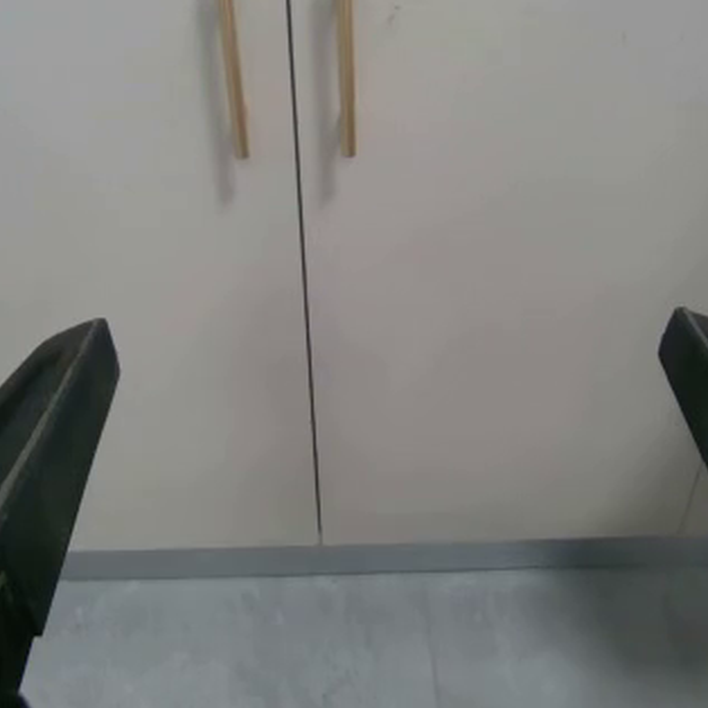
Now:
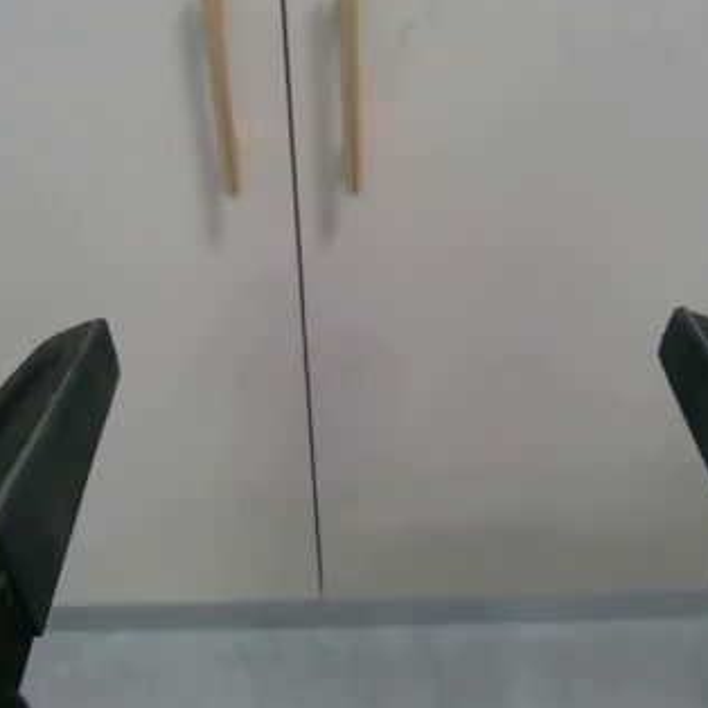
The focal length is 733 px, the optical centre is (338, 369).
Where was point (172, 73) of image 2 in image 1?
[189, 50]
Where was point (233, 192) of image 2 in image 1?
[243, 157]
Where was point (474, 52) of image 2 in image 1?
[455, 31]
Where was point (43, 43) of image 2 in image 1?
[75, 23]
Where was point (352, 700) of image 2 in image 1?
[350, 643]
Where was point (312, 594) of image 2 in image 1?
[311, 540]
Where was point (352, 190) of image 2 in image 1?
[349, 154]
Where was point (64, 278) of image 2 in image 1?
[88, 238]
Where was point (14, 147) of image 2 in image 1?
[47, 117]
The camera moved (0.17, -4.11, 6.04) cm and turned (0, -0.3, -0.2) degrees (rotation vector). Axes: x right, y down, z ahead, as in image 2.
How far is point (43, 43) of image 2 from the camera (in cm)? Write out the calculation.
In image 1: (75, 23)
Lens distortion: small
With the camera's turn undone = (75, 23) rotated by (0, 0.3, 0.2) degrees = (81, 23)
Disparity in x = 81 − 43 = 38 px
Pixels from centre = 81 − 338 = -257 px
Depth = (focal length × move right − pixels from centre × move ahead) / disparity = (733 × 0.17 − (-257) × 6.04) / 38 = (124.61 − (-1552.28)) / 38 = 1676.89 / 38 = 44.1 cm
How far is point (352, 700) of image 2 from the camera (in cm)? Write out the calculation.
In image 1: (350, 643)
Lens distortion: small
With the camera's turn undone = (350, 643) rotated by (0, 0.3, 0.2) degrees = (353, 643)
Disparity in y = 643 − 700 = -57 px
Pixels from centre = 643 − 369 = 274 px
Depth = (focal length × move down − pixels from centre × move ahead) / disparity = (733 × (-4.11) − 274 × 6.04) / (-57) = (-3012.63 − 1654.96) / (-57) = -4667.59 / (-57) = 81.9 cm
